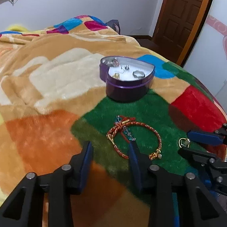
point-to-point distance the pale stone at (x=183, y=143)–the purple heart-shaped tin at (x=127, y=88):
11.0cm
proximity winner the pale stone at (x=183, y=143) vs pixel (x=145, y=92):
the pale stone at (x=183, y=143)
nearest pick (pixel (x=181, y=86), the purple heart-shaped tin at (x=127, y=88)):
the purple heart-shaped tin at (x=127, y=88)
sensor-to-pixel (x=111, y=197) distance:
9.3cm
pixel (x=145, y=92) / pixel (x=111, y=197) distance:
15.9cm
pixel (x=104, y=193) range from camera:
9.4cm
3D dist pixel (x=104, y=193) to pixel (x=181, y=86):
23.6cm
